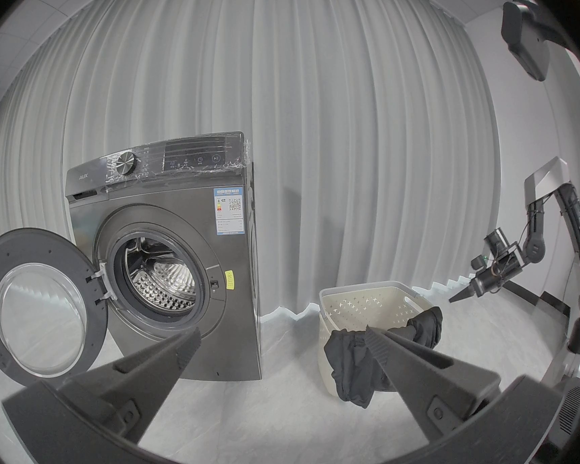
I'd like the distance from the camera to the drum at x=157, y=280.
62.9 cm

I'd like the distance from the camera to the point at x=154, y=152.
33.3 cm

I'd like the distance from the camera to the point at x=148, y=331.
43.4 cm

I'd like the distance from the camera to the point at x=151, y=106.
64.8 cm

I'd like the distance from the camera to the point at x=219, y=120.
72.3 cm

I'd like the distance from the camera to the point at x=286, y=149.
81.9 cm

